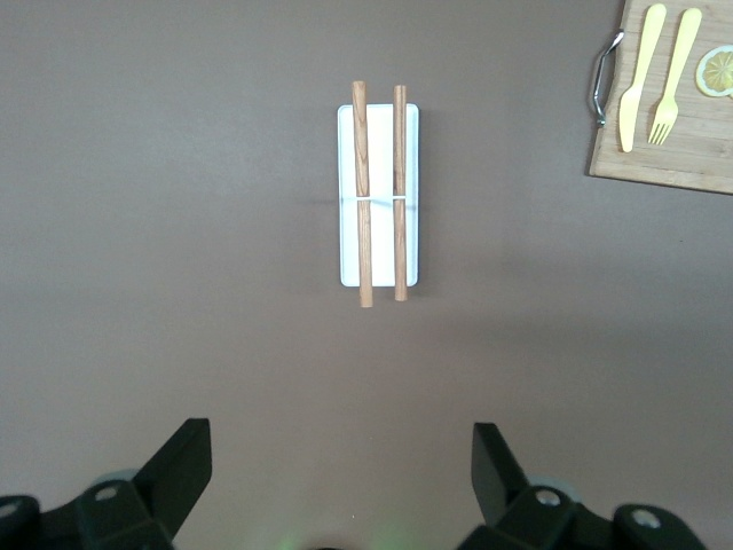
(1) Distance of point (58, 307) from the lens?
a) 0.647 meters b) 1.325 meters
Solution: a
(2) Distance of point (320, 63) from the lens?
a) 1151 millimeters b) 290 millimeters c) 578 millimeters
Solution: c
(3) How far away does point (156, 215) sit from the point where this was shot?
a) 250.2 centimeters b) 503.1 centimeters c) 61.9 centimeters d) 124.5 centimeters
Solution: c
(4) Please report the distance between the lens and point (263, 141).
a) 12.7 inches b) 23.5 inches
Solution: b
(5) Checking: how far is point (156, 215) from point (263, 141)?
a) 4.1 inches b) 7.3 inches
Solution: b
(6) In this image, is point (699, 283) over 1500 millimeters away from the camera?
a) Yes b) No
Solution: b
